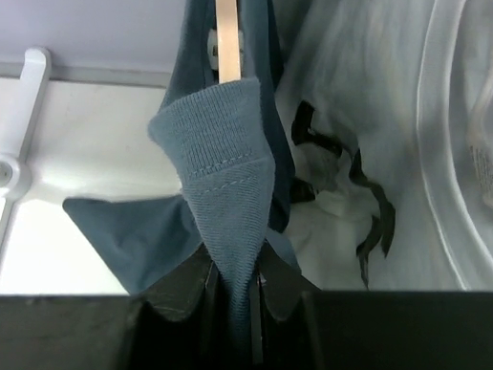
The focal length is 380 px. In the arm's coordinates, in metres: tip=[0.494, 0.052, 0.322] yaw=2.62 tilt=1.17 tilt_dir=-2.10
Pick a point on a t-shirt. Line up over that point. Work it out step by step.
T-shirt: pixel (219, 164)
Going straight down, the gripper lands at: (234, 234)
Gap right in the image ~ -0.005 m
Gap up in the image ~ 0.009 m
Image right, in the arm's axes = (cos(yaw), sin(yaw)) = (cos(2.62), sin(2.62)) = (-0.867, 0.498)
Image up, in the arm's axes = (-sin(yaw), cos(yaw)) = (-0.498, -0.867)
Move = gap right * image right + gap up * image up = -0.005 * (-0.867, 0.498) + 0.009 * (-0.498, -0.867) = (0.000, -0.010) m
Goal = tip + move = (0.494, 0.052) + (0.000, -0.010) = (0.494, 0.042) m
Length of the move = sqrt(0.000**2 + (-0.010)**2) = 0.010 m
Lined up before the move (within 0.02 m)? 0.010 < 0.02, so yes
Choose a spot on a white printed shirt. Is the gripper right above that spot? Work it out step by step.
White printed shirt: pixel (362, 145)
Going straight down, the gripper lands at: (234, 234)
Gap right in the image ~ 0.091 m
Gap up in the image ~ 0.081 m
Image right, in the arm's axes = (cos(yaw), sin(yaw)) = (cos(2.62), sin(2.62)) = (-0.867, 0.498)
Image up, in the arm's axes = (-sin(yaw), cos(yaw)) = (-0.498, -0.867)
Move = gap right * image right + gap up * image up = 0.091 * (-0.867, 0.498) + 0.081 * (-0.498, -0.867) = (-0.119, -0.025) m
Goal = tip + move = (0.494, 0.052) + (-0.119, -0.025) = (0.375, 0.027) m
Length of the move = sqrt((-0.119)**2 + (-0.025)**2) = 0.122 m
Lined up (within 0.02 m)? 0.122 >= 0.02, so no
